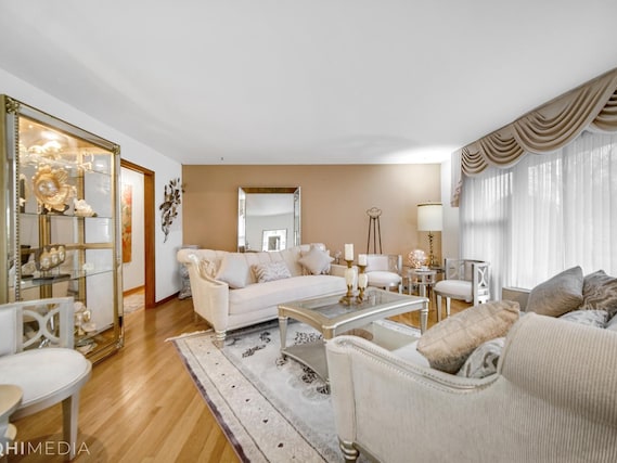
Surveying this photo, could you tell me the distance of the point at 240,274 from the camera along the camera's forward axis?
302 cm

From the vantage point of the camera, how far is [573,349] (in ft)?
1.69

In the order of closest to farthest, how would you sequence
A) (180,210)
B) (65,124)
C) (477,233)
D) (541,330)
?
(541,330) < (65,124) < (477,233) < (180,210)

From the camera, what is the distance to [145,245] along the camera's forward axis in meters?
3.98

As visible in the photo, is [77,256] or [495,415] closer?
[495,415]

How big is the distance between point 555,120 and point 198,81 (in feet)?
10.5

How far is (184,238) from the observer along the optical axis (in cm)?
488

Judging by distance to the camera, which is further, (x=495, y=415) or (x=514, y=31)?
(x=514, y=31)

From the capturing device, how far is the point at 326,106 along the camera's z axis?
2.66m

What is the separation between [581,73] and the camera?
2.09 meters

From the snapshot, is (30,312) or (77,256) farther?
(77,256)

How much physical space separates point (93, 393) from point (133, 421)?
1.76 ft

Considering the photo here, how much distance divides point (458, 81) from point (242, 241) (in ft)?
12.5

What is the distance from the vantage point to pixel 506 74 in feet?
6.89

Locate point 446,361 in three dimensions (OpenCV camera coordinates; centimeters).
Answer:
(46, 44, 90)

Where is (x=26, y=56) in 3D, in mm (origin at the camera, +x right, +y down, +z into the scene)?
(-1972, -1222, 1890)

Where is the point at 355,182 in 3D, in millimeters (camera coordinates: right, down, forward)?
(858, -900, 4909)

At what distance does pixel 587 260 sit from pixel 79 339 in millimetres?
4516

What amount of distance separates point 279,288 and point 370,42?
93.0 inches

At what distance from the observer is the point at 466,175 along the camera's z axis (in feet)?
12.7

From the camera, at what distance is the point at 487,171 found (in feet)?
12.0

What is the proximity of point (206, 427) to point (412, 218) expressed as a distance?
4.40 m

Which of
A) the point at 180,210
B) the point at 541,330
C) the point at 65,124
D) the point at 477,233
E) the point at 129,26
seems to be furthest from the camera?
the point at 180,210
